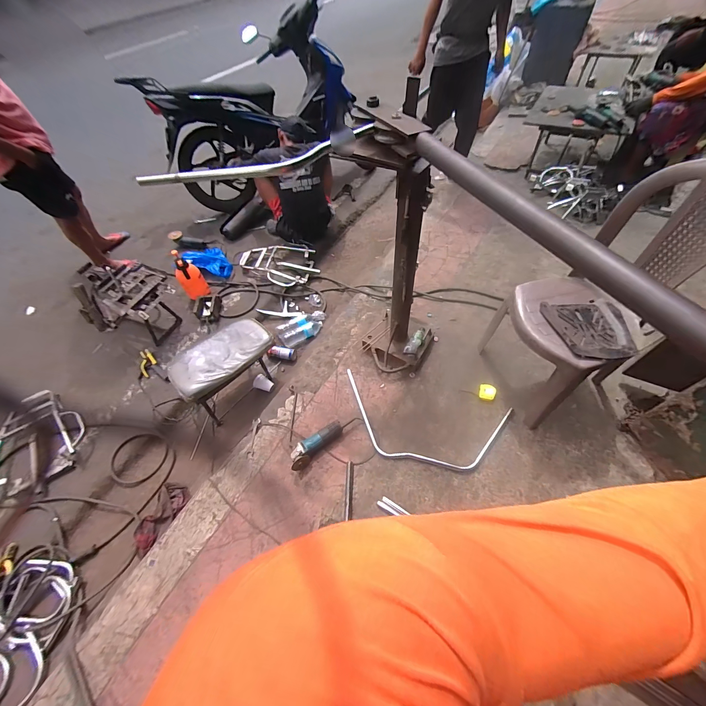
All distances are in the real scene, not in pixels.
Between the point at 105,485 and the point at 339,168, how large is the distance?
264.6cm

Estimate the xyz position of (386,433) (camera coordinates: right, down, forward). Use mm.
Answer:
(151, 357, 1366)

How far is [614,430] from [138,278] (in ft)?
7.97

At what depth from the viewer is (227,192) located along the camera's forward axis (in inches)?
97.40

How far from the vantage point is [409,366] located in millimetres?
1482

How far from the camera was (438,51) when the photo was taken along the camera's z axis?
6.203ft

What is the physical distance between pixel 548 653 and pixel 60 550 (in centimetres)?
187.5

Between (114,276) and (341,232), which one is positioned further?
(341,232)

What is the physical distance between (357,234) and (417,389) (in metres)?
1.47

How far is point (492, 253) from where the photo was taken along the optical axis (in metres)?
1.93

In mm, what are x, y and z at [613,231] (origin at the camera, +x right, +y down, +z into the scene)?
(908, -422, 1074)

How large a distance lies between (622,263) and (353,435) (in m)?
1.12

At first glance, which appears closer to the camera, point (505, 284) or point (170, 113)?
point (505, 284)

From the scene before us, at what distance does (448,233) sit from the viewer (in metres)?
2.11

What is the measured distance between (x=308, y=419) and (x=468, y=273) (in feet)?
4.16

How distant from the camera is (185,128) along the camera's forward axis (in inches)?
81.54

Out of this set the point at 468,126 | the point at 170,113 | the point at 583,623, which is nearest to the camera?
the point at 583,623

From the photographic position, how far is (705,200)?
86.0cm

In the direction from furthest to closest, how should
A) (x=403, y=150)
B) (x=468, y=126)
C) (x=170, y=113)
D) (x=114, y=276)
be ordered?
(x=468, y=126), (x=170, y=113), (x=114, y=276), (x=403, y=150)

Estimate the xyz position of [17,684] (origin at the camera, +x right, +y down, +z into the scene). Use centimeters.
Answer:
(-116.6, 115.1, 107.0)

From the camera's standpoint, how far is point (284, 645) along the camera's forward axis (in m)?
0.11

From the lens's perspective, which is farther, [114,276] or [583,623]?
[114,276]

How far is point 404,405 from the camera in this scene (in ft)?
4.71
